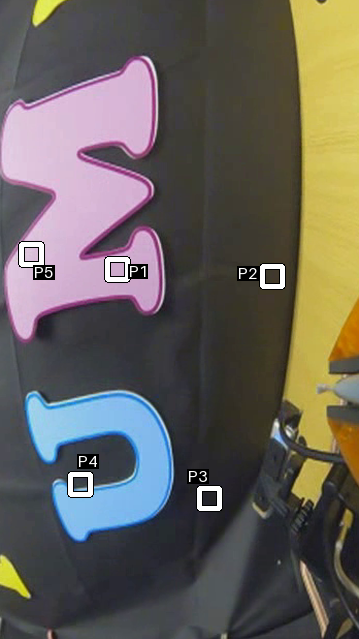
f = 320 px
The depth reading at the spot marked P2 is 52.3cm.
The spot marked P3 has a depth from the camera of 58.4cm.
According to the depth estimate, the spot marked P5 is 37.5cm from the camera.
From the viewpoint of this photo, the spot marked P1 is 42.2cm away.
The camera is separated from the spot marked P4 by 49.4cm.
